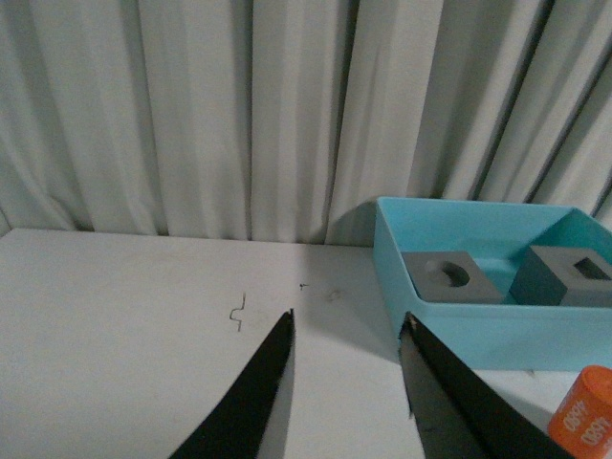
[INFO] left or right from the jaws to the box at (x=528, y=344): Right
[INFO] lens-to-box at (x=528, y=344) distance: 0.40 meters
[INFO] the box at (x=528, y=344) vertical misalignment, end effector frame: Down by 0.23 meters
